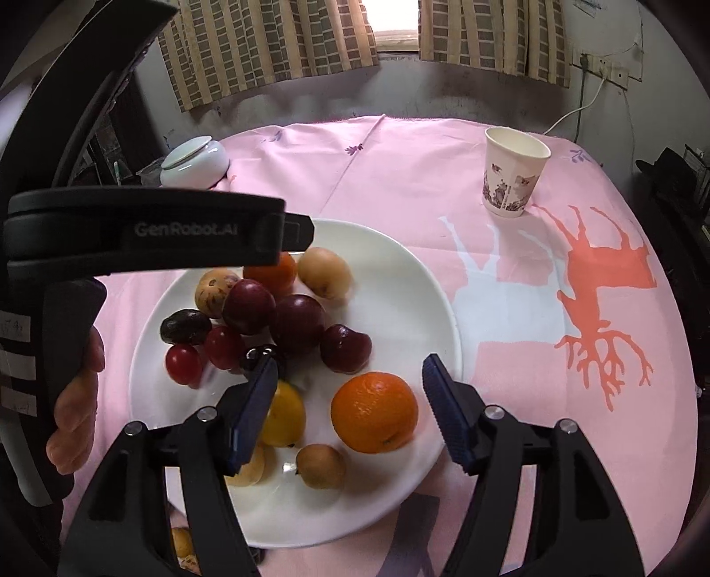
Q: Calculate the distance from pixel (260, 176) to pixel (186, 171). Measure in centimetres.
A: 14.1
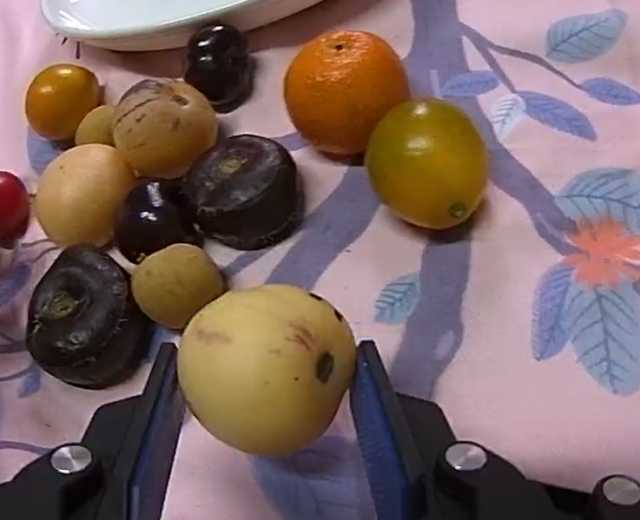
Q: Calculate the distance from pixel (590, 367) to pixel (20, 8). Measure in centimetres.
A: 46.9
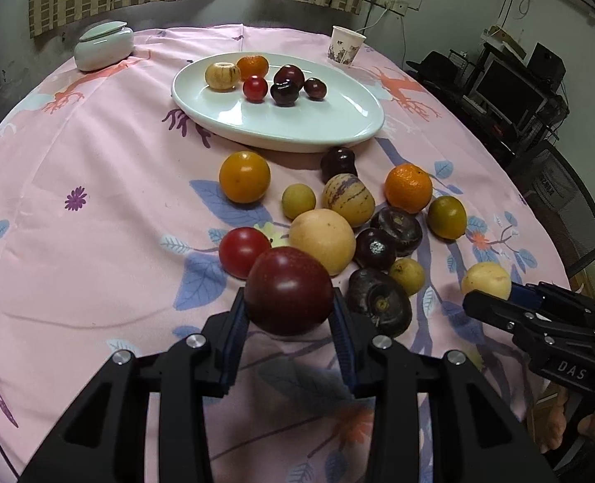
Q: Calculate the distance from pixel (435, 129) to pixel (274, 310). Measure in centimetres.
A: 39.6
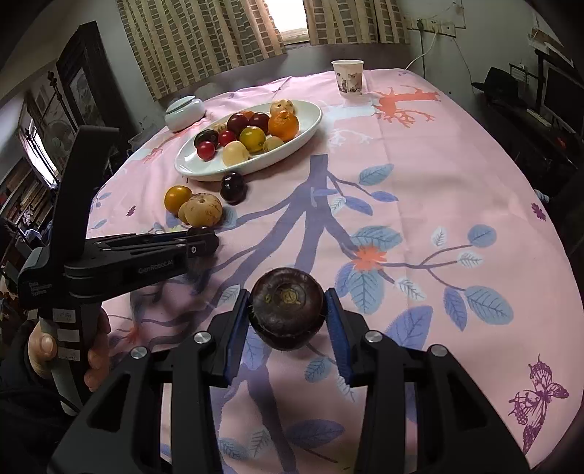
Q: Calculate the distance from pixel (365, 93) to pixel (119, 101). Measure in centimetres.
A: 180.9
